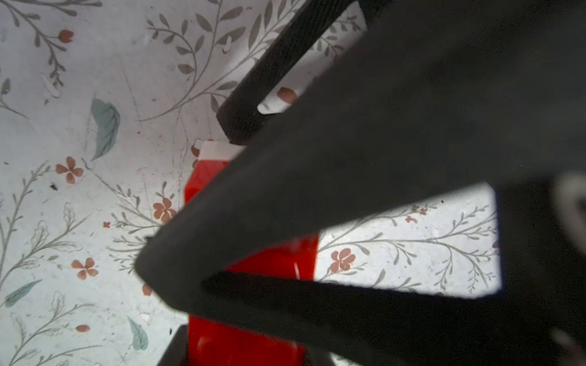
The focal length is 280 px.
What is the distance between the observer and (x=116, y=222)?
5.14 inches

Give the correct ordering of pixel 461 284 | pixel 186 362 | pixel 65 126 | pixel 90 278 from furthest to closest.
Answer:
pixel 461 284
pixel 90 278
pixel 65 126
pixel 186 362

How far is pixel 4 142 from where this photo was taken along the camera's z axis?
10.9cm

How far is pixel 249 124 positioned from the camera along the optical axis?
0.112 m

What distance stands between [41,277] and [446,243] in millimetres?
219

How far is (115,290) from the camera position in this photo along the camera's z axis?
0.144 m

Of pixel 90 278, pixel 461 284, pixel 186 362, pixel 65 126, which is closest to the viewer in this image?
pixel 186 362

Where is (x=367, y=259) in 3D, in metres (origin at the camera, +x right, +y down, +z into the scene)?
(0.039, 0.039, 0.161)

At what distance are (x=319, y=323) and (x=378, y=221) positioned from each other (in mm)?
115

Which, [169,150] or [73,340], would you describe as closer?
[169,150]

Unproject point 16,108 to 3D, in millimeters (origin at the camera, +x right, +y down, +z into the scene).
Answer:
(-119, -30, 106)

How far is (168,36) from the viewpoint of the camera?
107 millimetres

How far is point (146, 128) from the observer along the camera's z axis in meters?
0.118

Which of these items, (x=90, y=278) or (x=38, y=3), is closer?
(x=38, y=3)

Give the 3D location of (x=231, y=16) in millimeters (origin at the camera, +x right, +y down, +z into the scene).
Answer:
(-25, -62, 108)

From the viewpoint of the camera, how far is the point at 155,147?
121mm

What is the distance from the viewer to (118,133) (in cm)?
11.6

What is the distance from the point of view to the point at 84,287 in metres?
0.140

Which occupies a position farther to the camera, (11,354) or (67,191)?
(11,354)

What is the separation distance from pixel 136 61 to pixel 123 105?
1.8 cm

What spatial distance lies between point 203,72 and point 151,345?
151 mm

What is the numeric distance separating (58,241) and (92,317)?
1.89 inches

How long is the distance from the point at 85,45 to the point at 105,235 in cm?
8.3
